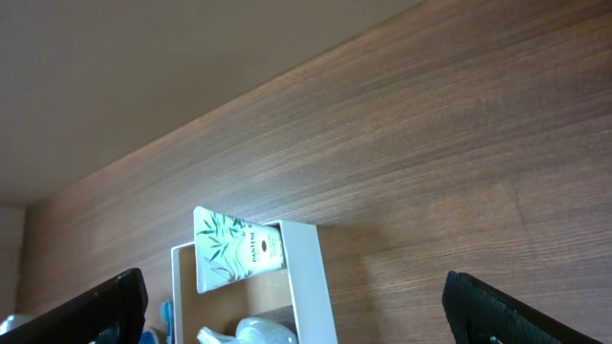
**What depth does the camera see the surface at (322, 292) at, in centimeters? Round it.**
41

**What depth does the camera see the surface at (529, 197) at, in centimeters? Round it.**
35

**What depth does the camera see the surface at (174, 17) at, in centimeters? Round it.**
41

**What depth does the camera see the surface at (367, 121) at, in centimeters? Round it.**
46

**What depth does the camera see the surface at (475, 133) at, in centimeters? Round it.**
39

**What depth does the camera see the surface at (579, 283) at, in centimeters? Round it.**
32

